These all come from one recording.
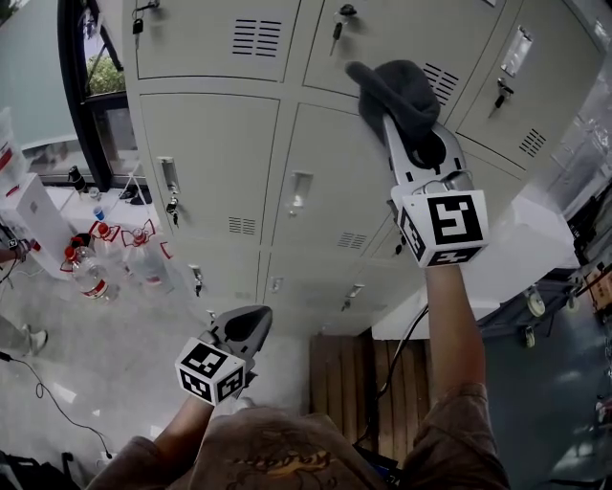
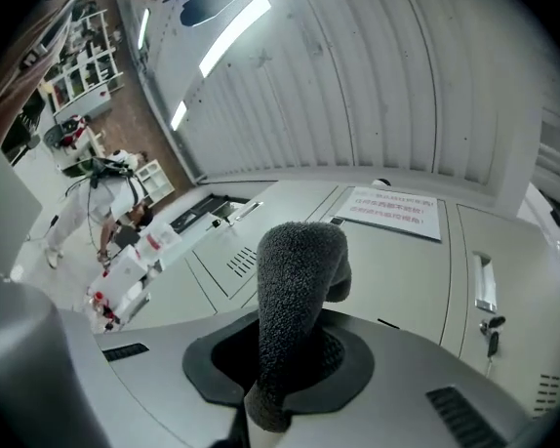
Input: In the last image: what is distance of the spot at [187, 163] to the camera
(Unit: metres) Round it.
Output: 3.9 meters
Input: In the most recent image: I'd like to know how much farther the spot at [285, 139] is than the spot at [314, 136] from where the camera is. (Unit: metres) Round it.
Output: 0.3 meters
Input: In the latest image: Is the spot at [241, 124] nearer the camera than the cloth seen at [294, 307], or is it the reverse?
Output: the cloth seen at [294, 307]
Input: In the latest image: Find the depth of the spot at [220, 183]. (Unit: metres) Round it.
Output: 3.2 meters
